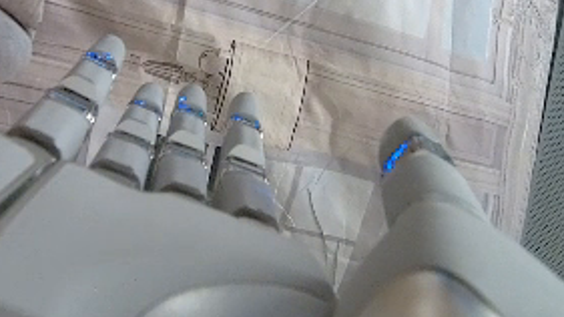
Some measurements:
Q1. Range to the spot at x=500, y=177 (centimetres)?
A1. 71.6

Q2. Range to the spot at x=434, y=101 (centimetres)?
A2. 63.4

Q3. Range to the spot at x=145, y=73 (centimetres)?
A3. 50.7

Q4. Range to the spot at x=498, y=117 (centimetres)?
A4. 70.2

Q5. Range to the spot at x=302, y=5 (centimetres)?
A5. 54.6

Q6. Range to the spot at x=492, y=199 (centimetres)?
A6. 71.2

